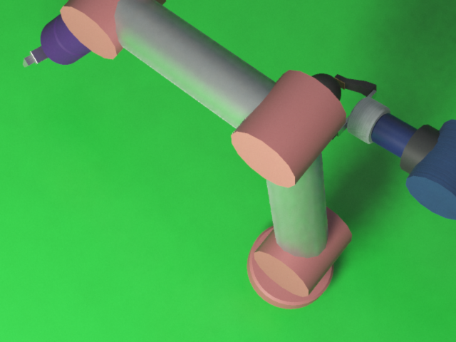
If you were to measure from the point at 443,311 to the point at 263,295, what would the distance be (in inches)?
11.84

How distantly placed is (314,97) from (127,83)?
0.607m

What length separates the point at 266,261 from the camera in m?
2.083

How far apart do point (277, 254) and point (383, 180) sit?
332mm

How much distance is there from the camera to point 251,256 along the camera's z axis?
2.193 metres

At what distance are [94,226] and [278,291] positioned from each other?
0.313 metres

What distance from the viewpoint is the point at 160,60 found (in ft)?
6.164

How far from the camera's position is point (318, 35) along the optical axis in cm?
237.0

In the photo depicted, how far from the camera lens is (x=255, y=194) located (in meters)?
2.262

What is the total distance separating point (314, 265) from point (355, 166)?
0.981ft

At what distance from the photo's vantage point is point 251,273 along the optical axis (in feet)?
7.172

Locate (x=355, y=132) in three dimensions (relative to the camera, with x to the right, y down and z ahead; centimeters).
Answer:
(19.1, -5.8, 207.1)

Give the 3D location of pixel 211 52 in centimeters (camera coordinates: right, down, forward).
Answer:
(-2.1, -15.9, 184.4)

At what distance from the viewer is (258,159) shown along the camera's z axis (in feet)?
5.853

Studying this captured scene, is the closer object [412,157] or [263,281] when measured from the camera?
[412,157]

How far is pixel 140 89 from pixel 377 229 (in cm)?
45.7

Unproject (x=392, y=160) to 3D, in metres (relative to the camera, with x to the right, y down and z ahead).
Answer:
(0.276, -0.017, 2.313)

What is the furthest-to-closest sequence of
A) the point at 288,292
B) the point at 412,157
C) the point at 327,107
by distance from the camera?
the point at 288,292
the point at 412,157
the point at 327,107

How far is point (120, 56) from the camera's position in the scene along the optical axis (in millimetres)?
2309

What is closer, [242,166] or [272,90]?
[272,90]

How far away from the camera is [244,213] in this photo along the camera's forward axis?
88.57 inches

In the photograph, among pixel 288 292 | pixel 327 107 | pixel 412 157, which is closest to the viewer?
pixel 327 107
